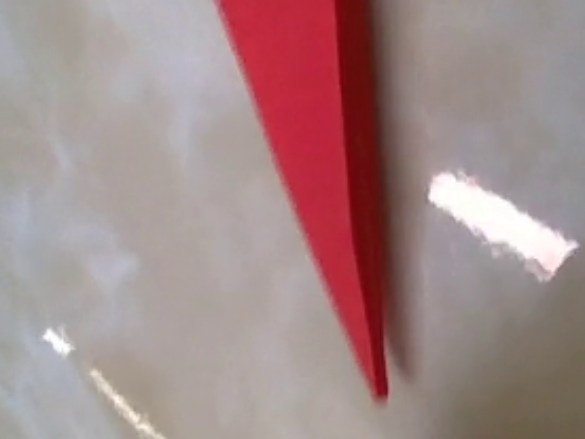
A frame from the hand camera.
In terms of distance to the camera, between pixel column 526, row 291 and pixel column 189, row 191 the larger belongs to pixel column 189, row 191.
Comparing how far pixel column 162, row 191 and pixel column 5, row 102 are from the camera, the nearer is pixel column 162, row 191.
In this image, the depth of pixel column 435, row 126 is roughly 8.2 cm.
